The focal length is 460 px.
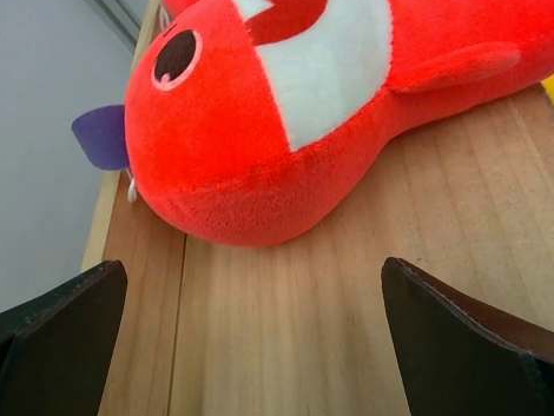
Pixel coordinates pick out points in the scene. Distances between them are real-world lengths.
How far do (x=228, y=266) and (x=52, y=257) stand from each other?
279mm

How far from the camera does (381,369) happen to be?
0.565 ft

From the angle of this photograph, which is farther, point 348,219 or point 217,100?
point 348,219

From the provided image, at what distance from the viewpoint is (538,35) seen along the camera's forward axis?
17.2 cm

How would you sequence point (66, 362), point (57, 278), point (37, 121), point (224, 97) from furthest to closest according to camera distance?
point (37, 121), point (57, 278), point (224, 97), point (66, 362)

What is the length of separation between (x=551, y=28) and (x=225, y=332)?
0.177 meters

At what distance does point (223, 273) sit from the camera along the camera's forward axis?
0.754ft

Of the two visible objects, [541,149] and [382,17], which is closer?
[382,17]

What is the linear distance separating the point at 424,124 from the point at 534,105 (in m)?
0.045

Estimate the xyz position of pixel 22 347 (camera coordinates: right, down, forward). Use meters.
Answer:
(-0.048, 0.026, 0.083)

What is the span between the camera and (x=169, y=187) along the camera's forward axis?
0.164 metres

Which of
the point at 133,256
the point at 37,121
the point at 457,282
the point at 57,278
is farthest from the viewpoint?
the point at 37,121

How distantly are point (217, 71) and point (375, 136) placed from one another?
6.4cm

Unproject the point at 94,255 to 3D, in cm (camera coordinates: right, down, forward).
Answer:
(-8.2, 2.1, 20.1)

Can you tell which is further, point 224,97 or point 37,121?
point 37,121

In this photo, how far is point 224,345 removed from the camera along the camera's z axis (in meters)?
0.208

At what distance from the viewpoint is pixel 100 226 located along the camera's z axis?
0.690 feet

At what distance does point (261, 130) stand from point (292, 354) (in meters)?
0.096

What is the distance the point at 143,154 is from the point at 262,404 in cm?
11.0

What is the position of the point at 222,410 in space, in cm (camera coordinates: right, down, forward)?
(-2.3, 8.5, 19.1)

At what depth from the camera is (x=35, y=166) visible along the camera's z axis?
1.458 feet

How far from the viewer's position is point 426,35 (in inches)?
6.78

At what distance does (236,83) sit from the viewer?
15.1 cm
